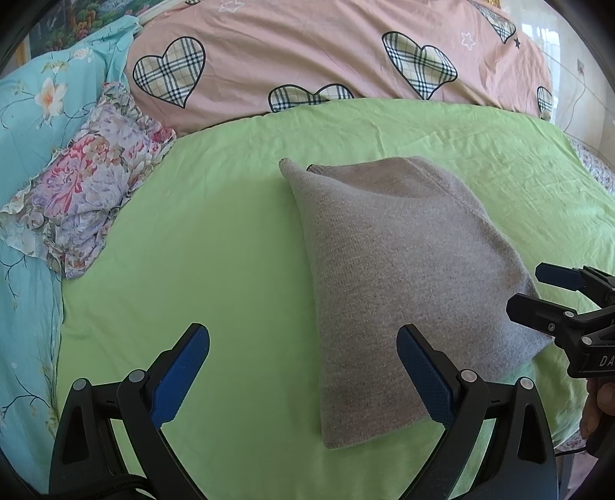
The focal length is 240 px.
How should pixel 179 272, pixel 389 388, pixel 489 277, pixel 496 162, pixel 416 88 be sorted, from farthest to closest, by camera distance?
pixel 416 88 → pixel 496 162 → pixel 179 272 → pixel 489 277 → pixel 389 388

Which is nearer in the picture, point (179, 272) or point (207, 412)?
point (207, 412)

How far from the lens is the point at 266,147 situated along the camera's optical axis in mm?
405

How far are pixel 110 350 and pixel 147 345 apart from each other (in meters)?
0.062

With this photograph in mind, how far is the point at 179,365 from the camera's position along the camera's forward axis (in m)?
0.076

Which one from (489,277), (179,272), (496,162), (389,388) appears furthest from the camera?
(496,162)

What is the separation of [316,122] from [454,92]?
413 millimetres

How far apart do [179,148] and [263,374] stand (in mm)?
525

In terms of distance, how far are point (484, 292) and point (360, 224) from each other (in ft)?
0.394

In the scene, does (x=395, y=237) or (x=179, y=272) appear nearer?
(x=395, y=237)

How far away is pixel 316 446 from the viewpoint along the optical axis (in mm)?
142

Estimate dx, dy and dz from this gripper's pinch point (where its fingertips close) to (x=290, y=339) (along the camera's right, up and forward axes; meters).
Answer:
(-0.011, -0.037, 0.075)

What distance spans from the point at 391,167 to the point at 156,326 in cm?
33.8

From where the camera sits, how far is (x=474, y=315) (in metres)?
0.141

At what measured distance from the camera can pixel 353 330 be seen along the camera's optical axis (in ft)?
0.470

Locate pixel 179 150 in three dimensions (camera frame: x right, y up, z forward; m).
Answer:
(-0.288, 0.253, 0.458)

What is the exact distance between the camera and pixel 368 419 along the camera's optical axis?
12.1 cm

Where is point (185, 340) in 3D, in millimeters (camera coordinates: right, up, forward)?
(-50, -34, 88)

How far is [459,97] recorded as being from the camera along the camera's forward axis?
0.430 metres

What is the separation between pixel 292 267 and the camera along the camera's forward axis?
0.255 metres

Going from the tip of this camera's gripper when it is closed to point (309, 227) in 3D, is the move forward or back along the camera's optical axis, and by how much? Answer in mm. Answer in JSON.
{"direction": "forward", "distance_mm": 70}

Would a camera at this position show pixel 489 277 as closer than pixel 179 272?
Yes

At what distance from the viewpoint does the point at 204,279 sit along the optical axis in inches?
10.28

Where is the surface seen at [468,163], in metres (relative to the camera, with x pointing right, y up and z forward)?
(0.313, 0.182, 0.345)

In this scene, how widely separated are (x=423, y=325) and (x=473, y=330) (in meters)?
0.045

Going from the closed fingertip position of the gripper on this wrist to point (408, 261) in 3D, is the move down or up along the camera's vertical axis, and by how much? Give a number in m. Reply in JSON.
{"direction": "up", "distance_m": 0.033}

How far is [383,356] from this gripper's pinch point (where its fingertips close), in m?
0.056
